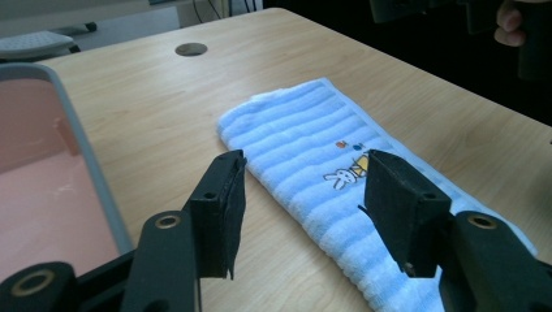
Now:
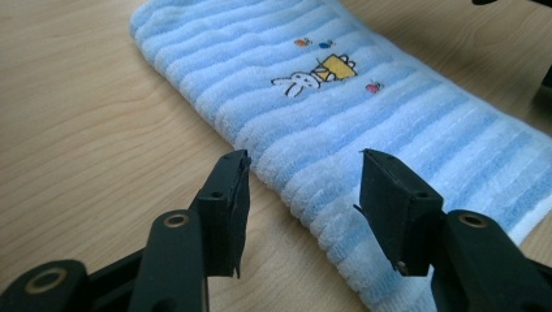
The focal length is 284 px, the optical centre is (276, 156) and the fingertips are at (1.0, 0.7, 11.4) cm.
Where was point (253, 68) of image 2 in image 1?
[311, 166]
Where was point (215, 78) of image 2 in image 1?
[286, 173]
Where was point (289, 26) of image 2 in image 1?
[331, 130]
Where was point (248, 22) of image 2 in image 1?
[301, 126]
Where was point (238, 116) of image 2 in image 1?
[307, 205]
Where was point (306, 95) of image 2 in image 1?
[348, 188]
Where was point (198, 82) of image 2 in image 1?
[274, 176]
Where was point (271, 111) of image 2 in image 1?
[327, 201]
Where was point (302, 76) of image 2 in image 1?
[343, 172]
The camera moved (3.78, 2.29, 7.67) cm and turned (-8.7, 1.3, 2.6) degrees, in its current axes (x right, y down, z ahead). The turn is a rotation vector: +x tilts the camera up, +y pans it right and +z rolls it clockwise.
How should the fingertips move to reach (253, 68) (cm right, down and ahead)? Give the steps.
Match in image 1: (311, 166)
Lens distortion: small
Corrected for the turn = (311, 166) rotated by (8.7, -1.3, -2.6) degrees = (304, 121)
Disparity in y = 121 − 68 = 53 px
Pixels from centre = 121 − 156 = -35 px
Depth = (focal length × move down − pixels from centre × move ahead) ÷ disparity = (284 × 2.29 − (-35) × 7.67) ÷ 53 = (650.36 − (-268.45)) ÷ 53 = 918.81 ÷ 53 = 17.3 cm
Right of the camera = (x − centre x) × depth ÷ focal length = (253 − 276) × 17.3 ÷ 284 = -1.4 cm
Down from the camera = (y − centre y) × depth ÷ focal length = (68 − 156) × 17.3 ÷ 284 = -5.4 cm
From the fingertips = (right, down, depth) − fingertips = (-1.4, -5.4, 17.3) − (1.0, 0.7, 11.4) = (-2.4, -6.1, 5.9) cm
Would closing now pinch that exact spot? no
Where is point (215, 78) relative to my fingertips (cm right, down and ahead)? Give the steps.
Match in image 1: (286, 173)
Lens distortion: small
Corrected for the turn = (286, 173) rotated by (8.7, -1.3, -2.6) degrees = (279, 129)
Disparity in x = 279 − 215 = 64 px
Pixels from centre = 279 − 276 = 3 px
Depth = (focal length × move right − pixels from centre × move ahead) ÷ disparity = (284 × 3.78 − 3 × 7.67) ÷ 64 = (1073.52 − 23.01) ÷ 64 = 1050.51 ÷ 64 = 16.4 cm
Right of the camera = (x − centre x) × depth ÷ focal length = (215 − 276) × 16.4 ÷ 284 = -3.5 cm
Down from the camera = (y − centre y) × depth ÷ focal length = (78 − 156) × 16.4 ÷ 284 = -4.5 cm
From the fingertips = (right, down, depth) − fingertips = (-3.5, -4.5, 16.4) − (1.0, 0.7, 11.4) = (-4.5, -5.2, 5.0) cm
Would closing now pinch that exact spot? no
